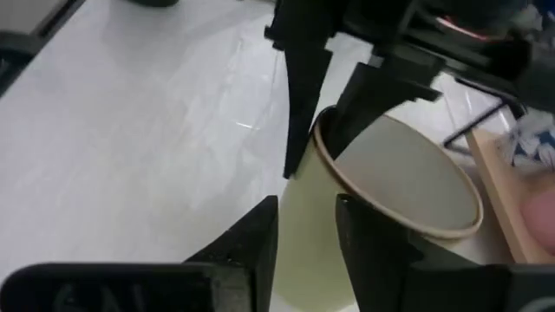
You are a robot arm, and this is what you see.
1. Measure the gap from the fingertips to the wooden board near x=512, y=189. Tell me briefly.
Approximately 34.7 centimetres.
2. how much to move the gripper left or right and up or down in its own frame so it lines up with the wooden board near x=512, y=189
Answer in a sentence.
It's 26.6 centimetres right and 9.6 centimetres down in the gripper's frame.
